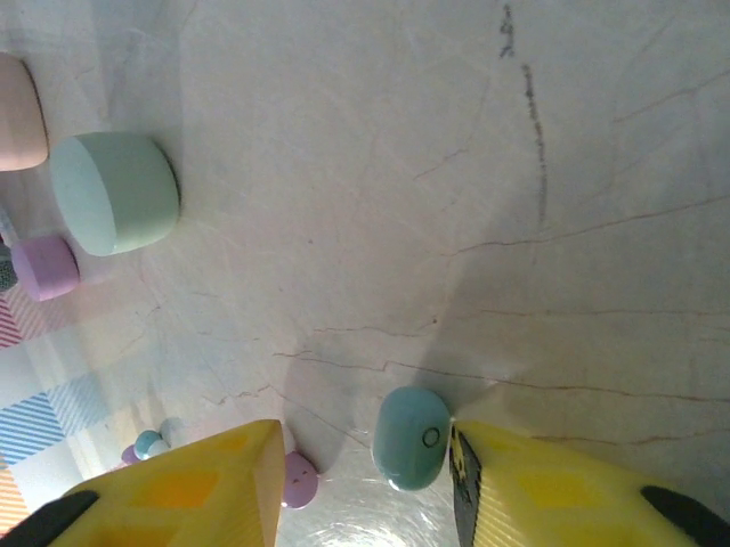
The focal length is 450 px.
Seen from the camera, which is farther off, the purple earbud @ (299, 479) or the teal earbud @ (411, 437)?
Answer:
the purple earbud
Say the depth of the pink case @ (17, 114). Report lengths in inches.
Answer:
about 8.8 inches
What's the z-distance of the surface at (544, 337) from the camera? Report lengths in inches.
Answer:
about 3.0 inches
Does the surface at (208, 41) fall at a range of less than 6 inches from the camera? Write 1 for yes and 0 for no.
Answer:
1
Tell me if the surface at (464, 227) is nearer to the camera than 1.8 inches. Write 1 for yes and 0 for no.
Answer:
0
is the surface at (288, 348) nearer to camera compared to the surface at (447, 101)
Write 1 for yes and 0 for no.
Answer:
0
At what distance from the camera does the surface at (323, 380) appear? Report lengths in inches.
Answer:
about 5.1 inches
